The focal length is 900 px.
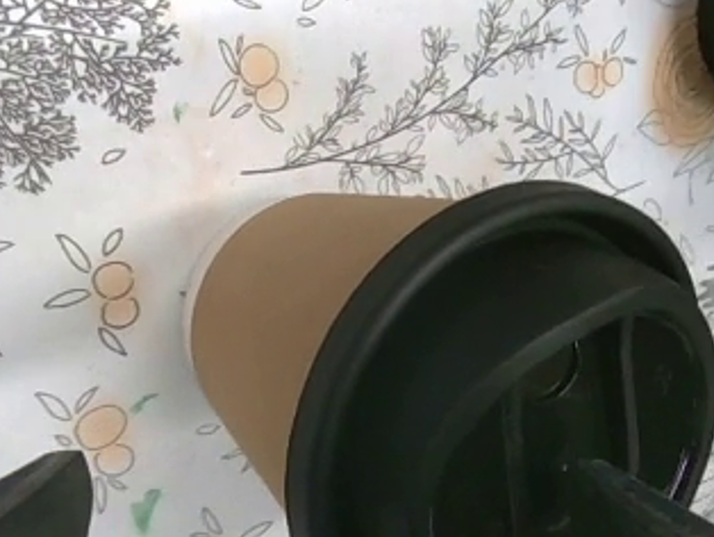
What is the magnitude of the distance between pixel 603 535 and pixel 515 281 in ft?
0.13

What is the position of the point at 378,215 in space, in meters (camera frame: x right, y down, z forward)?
(0.004, -0.010, 0.171)

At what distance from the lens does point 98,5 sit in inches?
7.71

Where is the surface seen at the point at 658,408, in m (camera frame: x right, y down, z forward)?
(0.053, 0.025, 0.157)

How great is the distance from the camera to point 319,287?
0.16 meters

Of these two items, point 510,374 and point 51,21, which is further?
point 51,21

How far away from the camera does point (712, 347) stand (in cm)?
15.7

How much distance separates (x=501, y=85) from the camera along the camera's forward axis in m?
0.26

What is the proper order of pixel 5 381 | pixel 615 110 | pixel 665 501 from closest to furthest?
pixel 665 501 < pixel 5 381 < pixel 615 110

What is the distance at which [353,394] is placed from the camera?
0.13m

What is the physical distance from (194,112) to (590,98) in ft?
0.41

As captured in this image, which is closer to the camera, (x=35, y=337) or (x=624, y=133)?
(x=35, y=337)

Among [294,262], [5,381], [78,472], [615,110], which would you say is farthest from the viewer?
[615,110]

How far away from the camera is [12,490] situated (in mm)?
120

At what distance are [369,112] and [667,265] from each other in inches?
3.87

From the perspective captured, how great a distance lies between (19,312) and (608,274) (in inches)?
5.11

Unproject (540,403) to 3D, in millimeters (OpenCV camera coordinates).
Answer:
(30, 22, 143)

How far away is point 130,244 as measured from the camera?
0.21 metres

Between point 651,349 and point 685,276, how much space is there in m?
0.02

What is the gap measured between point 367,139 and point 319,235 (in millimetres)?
66

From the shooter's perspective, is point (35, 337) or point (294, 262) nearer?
point (294, 262)

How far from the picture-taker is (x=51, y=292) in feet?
0.66

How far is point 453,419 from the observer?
125mm
